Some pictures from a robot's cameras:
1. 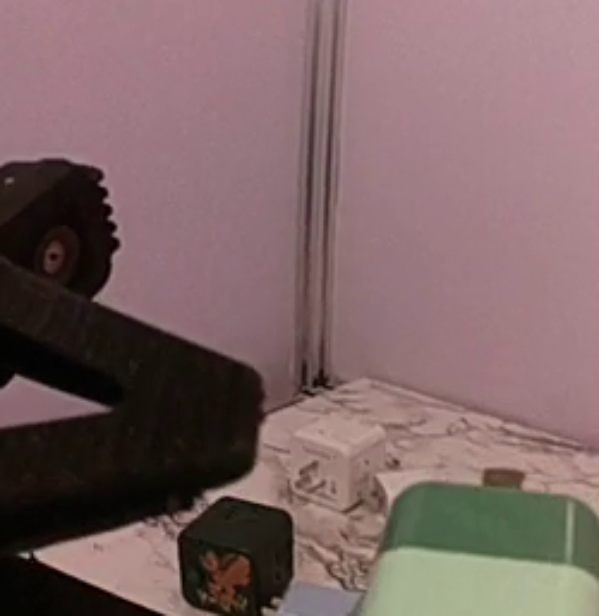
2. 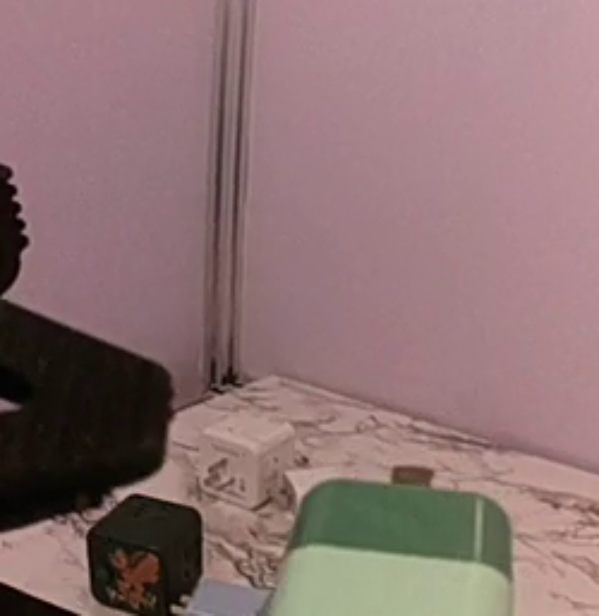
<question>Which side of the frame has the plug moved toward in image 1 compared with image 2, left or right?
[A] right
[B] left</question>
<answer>A</answer>
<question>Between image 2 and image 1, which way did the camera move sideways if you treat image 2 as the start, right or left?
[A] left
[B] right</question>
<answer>A</answer>
